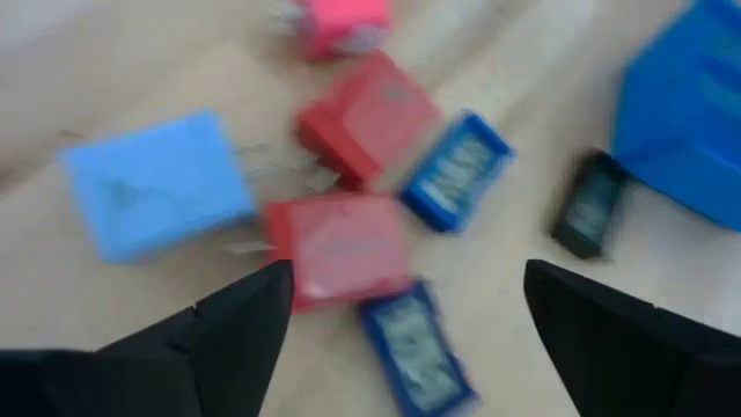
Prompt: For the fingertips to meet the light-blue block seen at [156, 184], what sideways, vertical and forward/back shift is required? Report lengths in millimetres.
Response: left by 89 mm, up by 17 mm, forward by 34 mm

